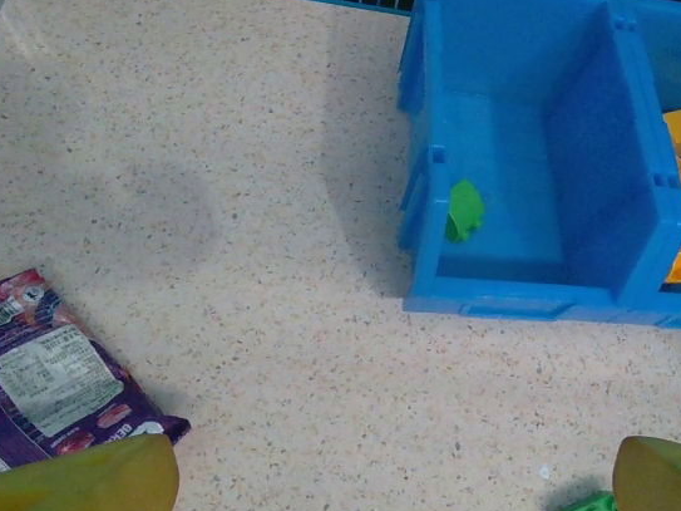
Would a gripper entering from the right border of the photo reach the purple packet located at (62, 397) sooner than one entering from the left border?
A) yes
B) no
Answer: B)
Taking leftward in the camera view as positive, is the sideways position of the purple packet located at (62, 397) minus that of the gripper positive or negative?
A) negative
B) positive
Answer: B)
